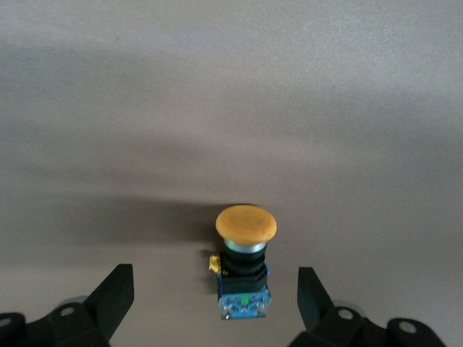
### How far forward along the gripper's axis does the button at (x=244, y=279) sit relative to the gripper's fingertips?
approx. 1.0 centimetres

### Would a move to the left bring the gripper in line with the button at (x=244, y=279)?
no

